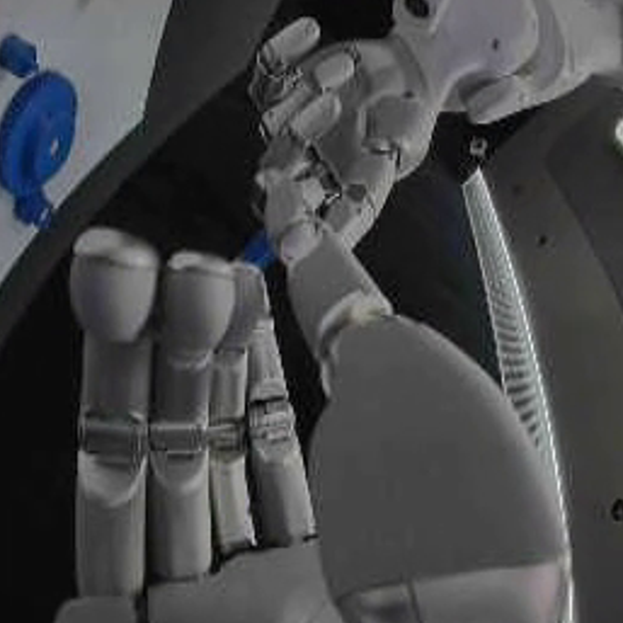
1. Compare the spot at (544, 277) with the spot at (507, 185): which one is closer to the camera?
The spot at (544, 277) is closer to the camera.
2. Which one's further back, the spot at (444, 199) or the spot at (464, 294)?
The spot at (444, 199) is further.
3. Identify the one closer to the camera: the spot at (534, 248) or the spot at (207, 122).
The spot at (207, 122), by the look of it.
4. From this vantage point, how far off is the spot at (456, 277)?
Its depth is about 1.93 m.
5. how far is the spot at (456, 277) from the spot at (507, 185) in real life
~0.99 m
